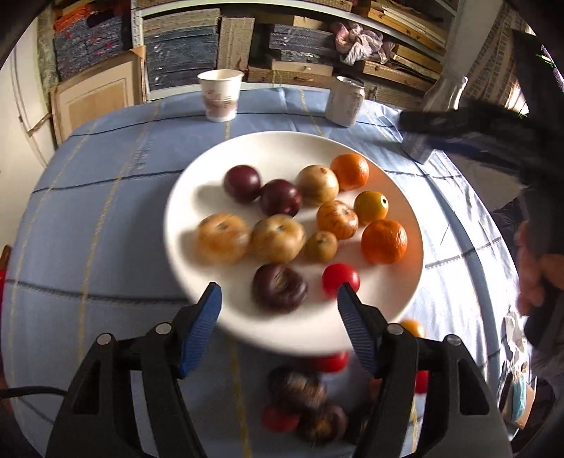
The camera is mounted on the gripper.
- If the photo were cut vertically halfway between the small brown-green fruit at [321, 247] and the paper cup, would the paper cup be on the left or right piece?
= left
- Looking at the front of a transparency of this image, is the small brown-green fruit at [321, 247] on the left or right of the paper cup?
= right
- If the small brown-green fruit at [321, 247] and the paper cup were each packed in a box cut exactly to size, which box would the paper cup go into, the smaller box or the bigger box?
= the bigger box
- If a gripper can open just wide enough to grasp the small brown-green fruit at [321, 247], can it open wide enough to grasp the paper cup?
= no
